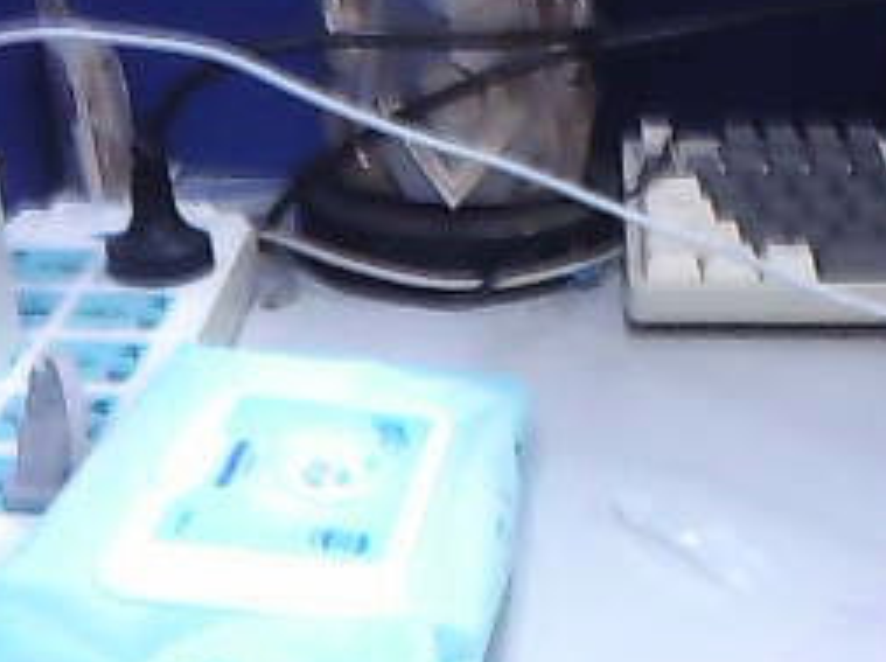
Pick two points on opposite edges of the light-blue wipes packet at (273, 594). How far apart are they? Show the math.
Actual size ≈ 11.9 cm
Endpoints: (3, 567), (498, 617)
Size in the image = √((498 - 3)² + (617 - 567)²) = 498 px
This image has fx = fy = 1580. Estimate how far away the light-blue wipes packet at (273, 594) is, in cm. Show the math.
Distance = focal length × actual size / size in the image = 1580 × 11.9 / 498 = 37.8 cm
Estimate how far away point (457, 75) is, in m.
0.668
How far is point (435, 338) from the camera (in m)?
0.652
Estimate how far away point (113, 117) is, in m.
0.757
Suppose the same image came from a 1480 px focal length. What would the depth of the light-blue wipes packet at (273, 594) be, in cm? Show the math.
Distance = focal length × actual size / size in the image = 1480 × 11.9 / 498 = 35.4 cm
